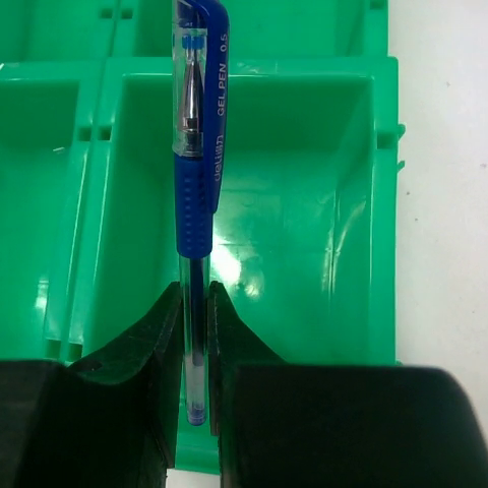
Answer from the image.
(1) whats the distance gripper tips -> the blue pen @ (x=199, y=36)
(in cm)
Solution: I estimate 9.2cm.
